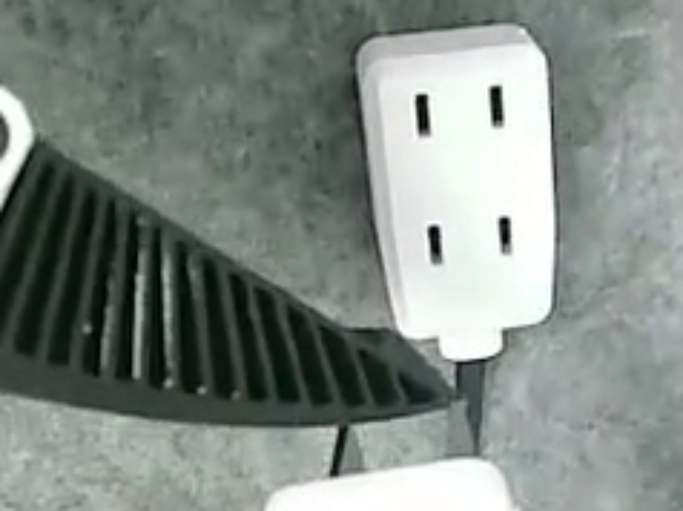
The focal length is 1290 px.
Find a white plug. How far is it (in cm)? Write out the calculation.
Pixel: (451, 101)
Edge pixels: (448, 32), (484, 358)
Apparent size = sqrt((484 - 448)^2 + (358 - 32)^2) = 328 px
True size: about 5.7 cm
Depth = focal length * true size / apparent size = 1290 * 5.7 / 328 = 22.4 cm
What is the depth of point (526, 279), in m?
0.219
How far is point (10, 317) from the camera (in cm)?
11.0
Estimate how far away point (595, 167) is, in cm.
23.1
